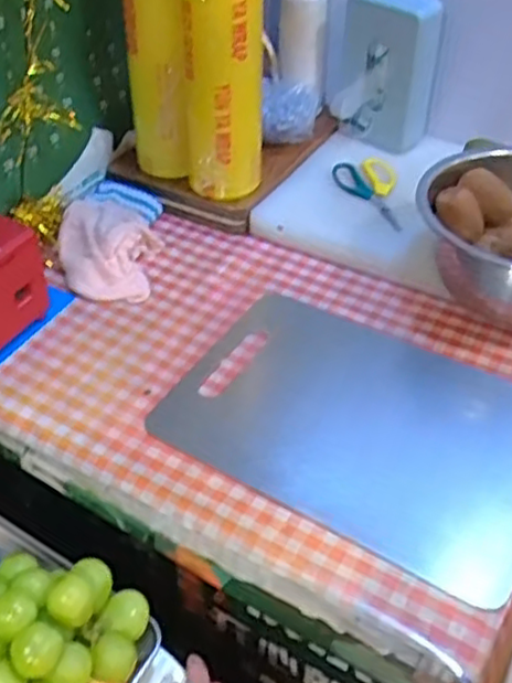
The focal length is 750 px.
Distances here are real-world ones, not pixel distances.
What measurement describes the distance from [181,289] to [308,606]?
380 mm

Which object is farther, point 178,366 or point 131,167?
point 131,167

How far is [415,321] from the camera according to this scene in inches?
31.06

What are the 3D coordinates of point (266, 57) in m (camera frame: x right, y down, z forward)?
(0.014, -0.365, 0.948)

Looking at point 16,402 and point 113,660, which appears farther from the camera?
point 16,402

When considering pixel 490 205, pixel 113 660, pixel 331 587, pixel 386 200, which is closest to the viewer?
pixel 113 660

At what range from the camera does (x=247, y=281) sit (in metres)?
0.844

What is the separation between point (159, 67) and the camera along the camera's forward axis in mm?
827

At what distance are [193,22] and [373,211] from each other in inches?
11.72

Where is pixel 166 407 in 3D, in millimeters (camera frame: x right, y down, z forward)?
(-84, 61, 703)

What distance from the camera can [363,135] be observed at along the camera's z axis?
39.95 inches

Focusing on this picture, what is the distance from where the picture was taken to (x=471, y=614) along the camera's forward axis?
565 mm

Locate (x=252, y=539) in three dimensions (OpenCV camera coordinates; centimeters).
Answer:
(-0.4, 15.5, 60.5)

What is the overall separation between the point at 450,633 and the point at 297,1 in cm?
74.3

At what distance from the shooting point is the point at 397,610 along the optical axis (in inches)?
22.39

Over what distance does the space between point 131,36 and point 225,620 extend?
0.634m

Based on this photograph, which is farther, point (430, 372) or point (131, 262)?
point (131, 262)

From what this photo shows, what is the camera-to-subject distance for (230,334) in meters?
0.776

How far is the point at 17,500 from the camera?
0.878 meters

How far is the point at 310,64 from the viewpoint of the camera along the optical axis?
967 millimetres

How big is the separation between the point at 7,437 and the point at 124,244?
25.3 cm

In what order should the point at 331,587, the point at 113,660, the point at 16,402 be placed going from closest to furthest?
the point at 113,660
the point at 331,587
the point at 16,402

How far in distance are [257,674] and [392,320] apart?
38.6cm
